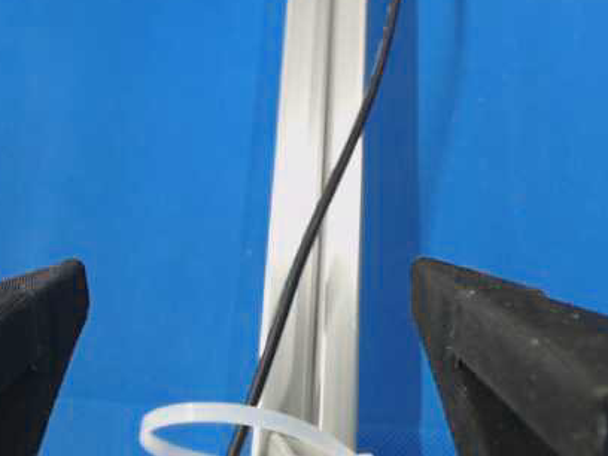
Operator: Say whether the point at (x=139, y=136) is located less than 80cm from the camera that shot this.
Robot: yes
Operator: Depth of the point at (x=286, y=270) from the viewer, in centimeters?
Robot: 30cm
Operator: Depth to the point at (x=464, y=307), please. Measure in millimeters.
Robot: 130mm
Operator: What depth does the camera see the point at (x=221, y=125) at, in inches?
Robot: 14in
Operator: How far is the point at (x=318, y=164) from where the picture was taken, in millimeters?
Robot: 323mm
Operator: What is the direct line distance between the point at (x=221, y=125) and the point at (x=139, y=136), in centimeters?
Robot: 3cm
